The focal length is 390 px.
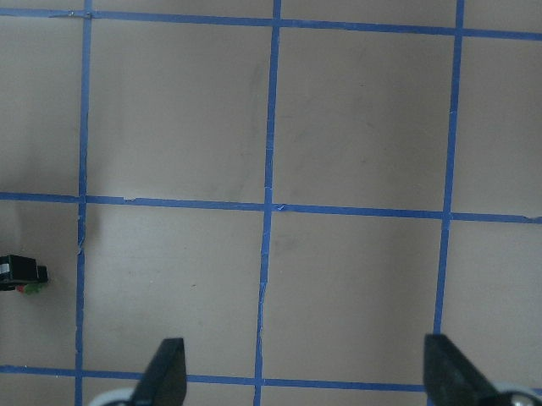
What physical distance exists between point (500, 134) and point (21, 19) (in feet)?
2.094

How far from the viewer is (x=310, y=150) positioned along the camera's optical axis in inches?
20.25

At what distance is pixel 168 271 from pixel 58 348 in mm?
184

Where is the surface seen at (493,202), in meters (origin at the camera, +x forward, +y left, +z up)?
(0.520, -0.293, 0.002)

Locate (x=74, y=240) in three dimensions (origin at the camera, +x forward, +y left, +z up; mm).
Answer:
(518, 261, -48)

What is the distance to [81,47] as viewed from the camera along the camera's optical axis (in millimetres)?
504

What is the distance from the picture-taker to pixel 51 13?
50.1 centimetres

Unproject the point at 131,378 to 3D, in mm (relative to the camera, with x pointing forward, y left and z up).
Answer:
(531, 190, -236)

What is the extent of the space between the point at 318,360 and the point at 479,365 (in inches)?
8.69

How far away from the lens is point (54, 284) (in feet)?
1.712

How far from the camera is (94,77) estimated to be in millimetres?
506

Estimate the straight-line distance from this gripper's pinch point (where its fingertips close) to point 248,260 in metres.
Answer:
0.365

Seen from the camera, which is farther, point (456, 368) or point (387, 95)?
point (387, 95)

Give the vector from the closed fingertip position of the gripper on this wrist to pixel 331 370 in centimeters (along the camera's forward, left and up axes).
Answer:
(37.2, -6.8, -16.7)

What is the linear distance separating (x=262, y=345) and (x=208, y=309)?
88 mm

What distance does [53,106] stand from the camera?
1.666 feet

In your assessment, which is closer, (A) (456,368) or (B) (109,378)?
(A) (456,368)

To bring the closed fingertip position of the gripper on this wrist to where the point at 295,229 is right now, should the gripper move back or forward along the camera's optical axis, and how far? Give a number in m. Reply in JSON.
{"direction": "forward", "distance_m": 0.360}

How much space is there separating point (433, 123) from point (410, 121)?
3.0 cm

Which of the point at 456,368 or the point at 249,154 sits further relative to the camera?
the point at 249,154

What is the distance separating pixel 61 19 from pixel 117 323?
0.404 m

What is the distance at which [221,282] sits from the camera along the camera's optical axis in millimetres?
524

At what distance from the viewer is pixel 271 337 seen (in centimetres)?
52.9

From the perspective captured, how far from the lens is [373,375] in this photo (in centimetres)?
53.3

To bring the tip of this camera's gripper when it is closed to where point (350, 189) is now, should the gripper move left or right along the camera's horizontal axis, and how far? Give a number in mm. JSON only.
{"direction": "right", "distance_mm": 91}
